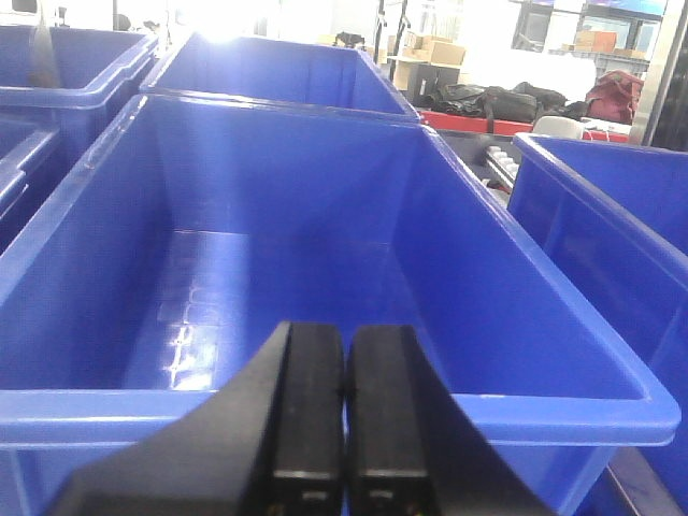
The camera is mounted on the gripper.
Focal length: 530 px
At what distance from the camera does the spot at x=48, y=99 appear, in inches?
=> Depth: 19.4 inches.
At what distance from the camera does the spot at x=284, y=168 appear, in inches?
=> Depth: 25.6 inches.
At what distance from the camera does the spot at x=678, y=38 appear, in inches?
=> Depth: 39.0 inches.
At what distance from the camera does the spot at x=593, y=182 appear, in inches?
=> Depth: 28.4 inches.
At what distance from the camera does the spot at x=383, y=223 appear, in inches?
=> Depth: 27.3 inches.
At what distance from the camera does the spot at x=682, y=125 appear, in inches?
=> Depth: 40.9 inches.
